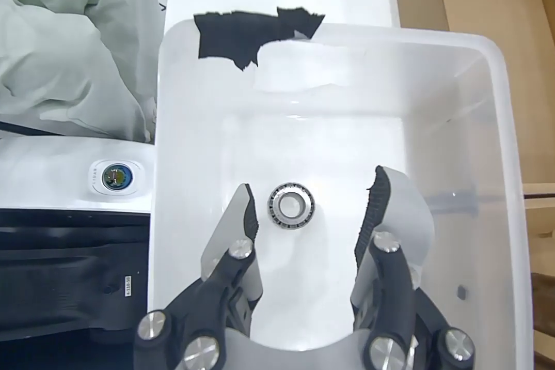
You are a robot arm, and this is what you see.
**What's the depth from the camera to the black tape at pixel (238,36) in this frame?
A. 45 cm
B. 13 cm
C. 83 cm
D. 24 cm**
B.

